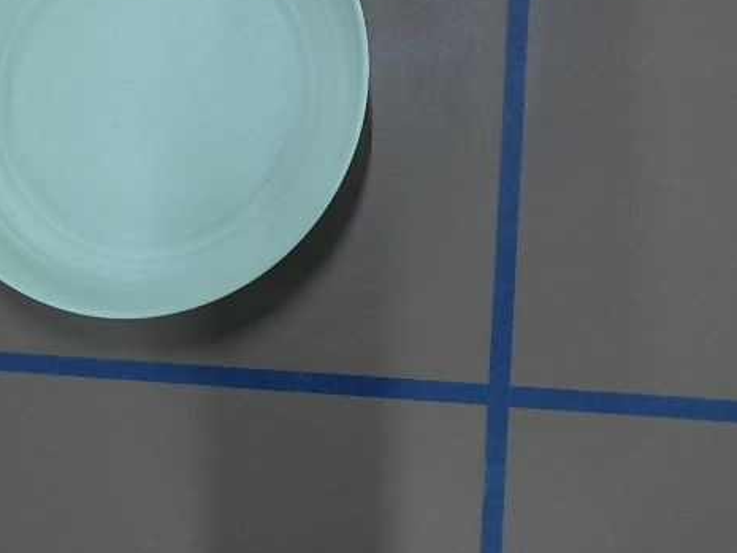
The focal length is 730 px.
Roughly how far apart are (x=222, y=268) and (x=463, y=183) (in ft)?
0.406

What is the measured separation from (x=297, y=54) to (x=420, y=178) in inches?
3.39

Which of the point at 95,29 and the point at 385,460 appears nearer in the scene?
the point at 385,460

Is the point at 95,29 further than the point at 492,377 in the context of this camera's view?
Yes

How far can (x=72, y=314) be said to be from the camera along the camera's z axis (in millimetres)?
371

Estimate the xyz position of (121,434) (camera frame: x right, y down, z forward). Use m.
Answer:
(-0.125, 0.080, 0.365)

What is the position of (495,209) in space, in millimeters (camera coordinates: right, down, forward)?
(61, -32, 357)

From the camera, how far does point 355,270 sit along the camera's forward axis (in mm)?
360

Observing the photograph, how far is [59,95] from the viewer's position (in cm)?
37.4

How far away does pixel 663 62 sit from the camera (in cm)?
35.5

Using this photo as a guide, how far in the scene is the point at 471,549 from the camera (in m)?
0.346

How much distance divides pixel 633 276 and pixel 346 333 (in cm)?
13.9

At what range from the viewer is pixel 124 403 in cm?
36.6

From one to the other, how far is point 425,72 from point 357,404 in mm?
167

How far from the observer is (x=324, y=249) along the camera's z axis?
362 mm

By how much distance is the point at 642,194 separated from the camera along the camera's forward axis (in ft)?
1.153

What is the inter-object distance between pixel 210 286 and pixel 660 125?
0.744 feet

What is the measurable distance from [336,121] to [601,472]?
0.682 feet

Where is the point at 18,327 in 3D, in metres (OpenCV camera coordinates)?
(-0.181, 0.026, 0.373)

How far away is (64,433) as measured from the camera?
0.367m
